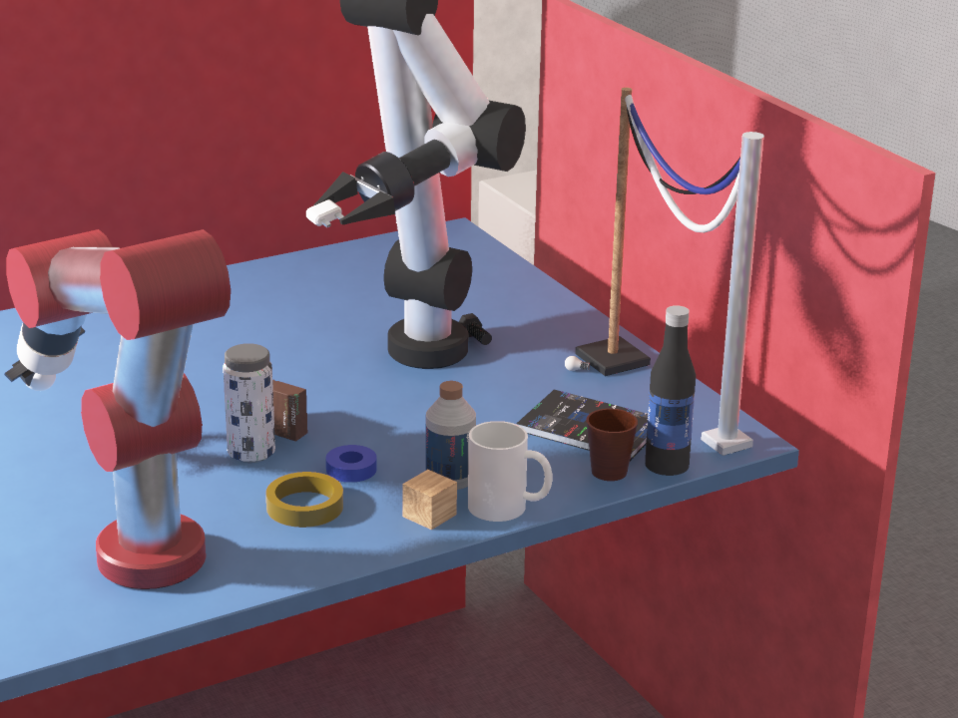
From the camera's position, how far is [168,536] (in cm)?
226.7

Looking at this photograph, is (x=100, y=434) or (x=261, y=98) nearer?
(x=100, y=434)

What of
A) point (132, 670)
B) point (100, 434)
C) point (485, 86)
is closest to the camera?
point (100, 434)

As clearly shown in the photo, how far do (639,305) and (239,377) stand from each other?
92.4 centimetres

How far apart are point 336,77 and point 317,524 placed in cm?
96.2

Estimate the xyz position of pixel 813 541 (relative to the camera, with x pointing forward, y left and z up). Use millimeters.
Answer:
(2877, -513, -280)

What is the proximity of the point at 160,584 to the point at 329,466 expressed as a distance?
1.084 ft

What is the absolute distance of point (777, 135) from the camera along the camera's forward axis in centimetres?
274.2

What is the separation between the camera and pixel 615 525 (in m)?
3.405

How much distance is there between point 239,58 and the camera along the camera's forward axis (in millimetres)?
2979

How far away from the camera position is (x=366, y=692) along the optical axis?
344.9cm

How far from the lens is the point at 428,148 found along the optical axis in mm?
2544

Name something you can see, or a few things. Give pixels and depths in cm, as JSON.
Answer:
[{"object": "bottle", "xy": [671, 400], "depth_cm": 247.0}, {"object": "jar", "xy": [248, 403], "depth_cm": 248.7}]

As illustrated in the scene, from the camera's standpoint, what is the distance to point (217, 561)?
7.596 ft

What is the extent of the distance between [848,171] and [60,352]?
3.616 ft

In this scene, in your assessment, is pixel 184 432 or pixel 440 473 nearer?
pixel 184 432

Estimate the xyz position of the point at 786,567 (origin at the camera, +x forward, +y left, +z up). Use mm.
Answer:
(2955, -484, -329)

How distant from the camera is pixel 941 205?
5.490 metres
